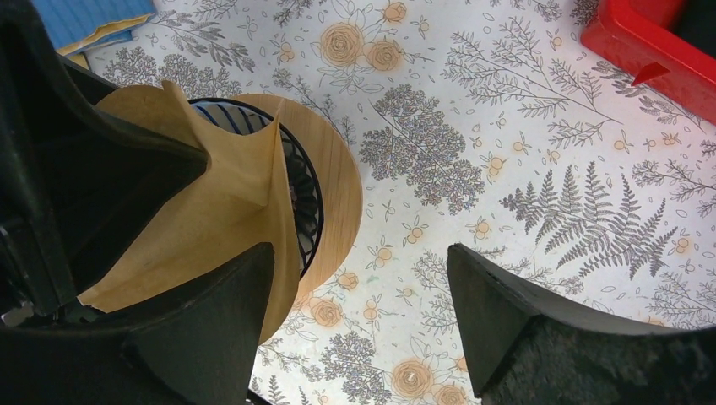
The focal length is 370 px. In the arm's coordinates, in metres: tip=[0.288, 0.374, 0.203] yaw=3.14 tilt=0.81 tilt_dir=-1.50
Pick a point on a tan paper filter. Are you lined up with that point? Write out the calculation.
Tan paper filter: at (230, 213)
Spot straight below the gripper: (379, 212)
Gap right in the picture ~ -0.057 m
Gap up in the picture ~ 0.015 m
Picture right, in the arm's axes = (cos(yaw), sin(yaw)) = (cos(3.14), sin(3.14)) = (-1.000, 0.002)
Picture up, in the arm's axes = (-sin(yaw), cos(yaw)) = (-0.002, -1.000)
Move = gap right * picture right + gap up * picture up = -0.057 * (-1.000, 0.002) + 0.015 * (-0.002, -1.000) = (0.057, -0.015) m
New position = tip + move = (0.288, 0.374) + (0.057, -0.015) = (0.345, 0.359) m
Distance to move = sqrt(0.057**2 + (-0.015)**2) = 0.059 m
Lined up (within 0.02 m)? 0.059 >= 0.02, so no
